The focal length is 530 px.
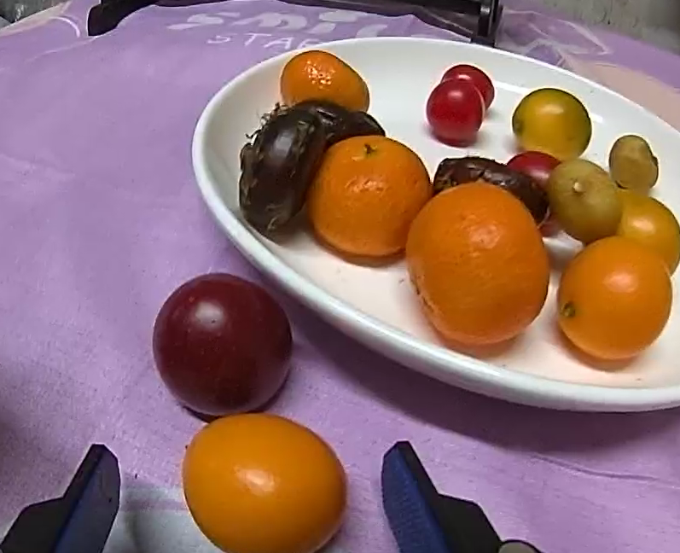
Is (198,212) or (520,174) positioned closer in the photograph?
(520,174)

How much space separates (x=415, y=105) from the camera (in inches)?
10.96

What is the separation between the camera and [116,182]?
0.223m

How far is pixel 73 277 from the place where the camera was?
0.177 metres

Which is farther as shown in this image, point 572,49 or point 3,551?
point 572,49

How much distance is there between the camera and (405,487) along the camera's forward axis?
0.104 metres

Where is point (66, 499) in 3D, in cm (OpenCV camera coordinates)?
(-5.1, 4.2, 8.3)

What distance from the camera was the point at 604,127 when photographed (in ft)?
0.876

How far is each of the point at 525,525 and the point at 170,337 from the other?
0.107 metres

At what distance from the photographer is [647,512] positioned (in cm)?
12.5

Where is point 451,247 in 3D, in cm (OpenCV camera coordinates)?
(3.0, -0.8, 13.7)

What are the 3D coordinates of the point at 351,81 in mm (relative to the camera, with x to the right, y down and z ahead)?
(8, -88, 228)

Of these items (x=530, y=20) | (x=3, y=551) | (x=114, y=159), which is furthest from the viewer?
(x=530, y=20)

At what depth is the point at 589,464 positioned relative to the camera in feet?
0.453

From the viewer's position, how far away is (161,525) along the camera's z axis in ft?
0.384

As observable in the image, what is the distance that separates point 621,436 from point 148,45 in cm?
37.9

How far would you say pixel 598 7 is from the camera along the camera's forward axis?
82.3 cm

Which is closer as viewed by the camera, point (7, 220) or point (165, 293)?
point (165, 293)

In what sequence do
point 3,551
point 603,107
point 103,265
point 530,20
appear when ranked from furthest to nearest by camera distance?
point 530,20 → point 603,107 → point 103,265 → point 3,551

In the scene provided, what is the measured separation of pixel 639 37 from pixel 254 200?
100.9 centimetres

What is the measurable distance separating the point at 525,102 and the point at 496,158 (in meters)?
0.032

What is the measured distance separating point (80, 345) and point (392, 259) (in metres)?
0.110

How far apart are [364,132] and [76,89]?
0.707ft
